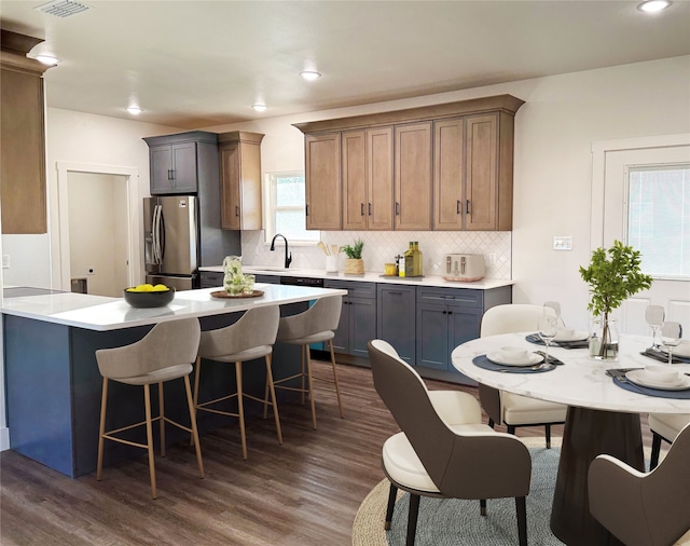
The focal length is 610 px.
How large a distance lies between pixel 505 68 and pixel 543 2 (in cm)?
147

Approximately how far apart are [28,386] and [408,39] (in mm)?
3328

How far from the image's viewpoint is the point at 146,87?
563 centimetres

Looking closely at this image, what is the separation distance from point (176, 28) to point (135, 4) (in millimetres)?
426

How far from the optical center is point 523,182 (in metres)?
5.44

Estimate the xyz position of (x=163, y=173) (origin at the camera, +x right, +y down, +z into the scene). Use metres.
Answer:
(-2.20, -1.21, 7.34)

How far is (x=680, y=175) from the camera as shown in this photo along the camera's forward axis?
4.70 metres

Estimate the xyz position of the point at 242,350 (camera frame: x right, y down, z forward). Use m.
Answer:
(-0.63, 0.47, 3.71)

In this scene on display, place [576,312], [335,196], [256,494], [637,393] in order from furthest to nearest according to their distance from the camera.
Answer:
[335,196] > [576,312] > [256,494] > [637,393]

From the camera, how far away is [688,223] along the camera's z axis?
466 cm

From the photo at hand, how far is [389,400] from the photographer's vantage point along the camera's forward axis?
2.36 m

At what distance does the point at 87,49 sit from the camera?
4.43 metres

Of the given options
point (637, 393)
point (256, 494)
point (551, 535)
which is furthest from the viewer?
point (256, 494)

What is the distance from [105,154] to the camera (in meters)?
7.04

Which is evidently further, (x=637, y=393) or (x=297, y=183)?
(x=297, y=183)

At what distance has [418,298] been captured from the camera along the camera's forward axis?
547cm

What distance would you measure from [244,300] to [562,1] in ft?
8.73

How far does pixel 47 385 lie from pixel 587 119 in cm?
450

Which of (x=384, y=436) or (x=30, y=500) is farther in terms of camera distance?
(x=384, y=436)

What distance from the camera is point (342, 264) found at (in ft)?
21.9

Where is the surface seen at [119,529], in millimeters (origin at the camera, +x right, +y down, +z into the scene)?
(-1041, 1180, 2799)

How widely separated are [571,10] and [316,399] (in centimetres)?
327

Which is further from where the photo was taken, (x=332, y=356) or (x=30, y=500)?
(x=332, y=356)
